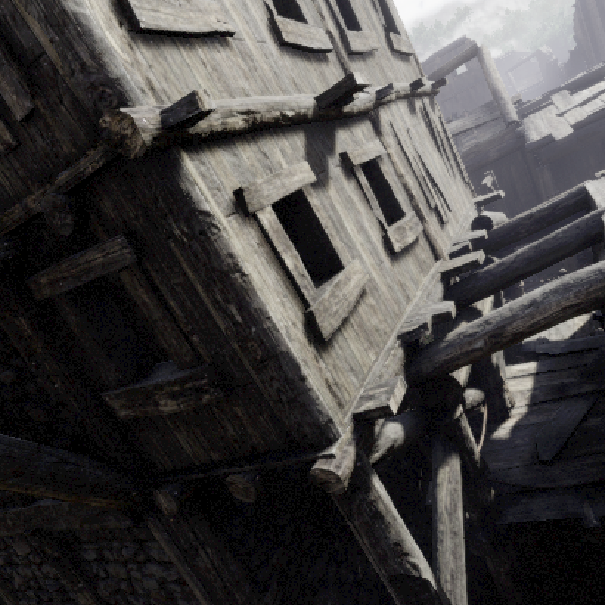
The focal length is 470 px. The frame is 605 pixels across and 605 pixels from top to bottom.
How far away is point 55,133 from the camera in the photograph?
148 inches

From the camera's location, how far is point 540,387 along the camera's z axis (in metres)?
8.20

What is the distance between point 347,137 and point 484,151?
12.6 m

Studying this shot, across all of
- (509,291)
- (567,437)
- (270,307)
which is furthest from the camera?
(509,291)

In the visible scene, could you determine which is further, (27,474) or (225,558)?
(225,558)

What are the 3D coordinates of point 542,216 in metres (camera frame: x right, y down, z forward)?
(4.27, -1.51, 8.22)

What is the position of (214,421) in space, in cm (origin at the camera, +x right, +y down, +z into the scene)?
(-78, 109, 425)

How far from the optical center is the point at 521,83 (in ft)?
184

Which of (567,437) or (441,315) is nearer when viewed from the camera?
(441,315)

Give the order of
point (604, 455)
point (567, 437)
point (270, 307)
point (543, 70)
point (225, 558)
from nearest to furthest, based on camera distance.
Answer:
point (270, 307) < point (225, 558) < point (604, 455) < point (567, 437) < point (543, 70)

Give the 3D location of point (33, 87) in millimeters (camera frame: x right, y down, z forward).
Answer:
(-1894, -1500, 3682)

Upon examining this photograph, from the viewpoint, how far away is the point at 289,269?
4114 mm

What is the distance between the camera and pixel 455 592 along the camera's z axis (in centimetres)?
442

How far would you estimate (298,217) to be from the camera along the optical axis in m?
4.95

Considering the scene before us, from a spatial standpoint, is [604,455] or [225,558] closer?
[225,558]

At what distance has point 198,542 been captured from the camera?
193 inches

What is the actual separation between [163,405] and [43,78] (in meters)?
2.62

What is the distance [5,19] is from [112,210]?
1.35m

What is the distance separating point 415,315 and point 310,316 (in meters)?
2.01

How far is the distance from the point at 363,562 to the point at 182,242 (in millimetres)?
5867

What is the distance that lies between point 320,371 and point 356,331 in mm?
860

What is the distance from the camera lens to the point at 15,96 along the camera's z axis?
3635 millimetres

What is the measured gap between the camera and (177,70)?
159 inches
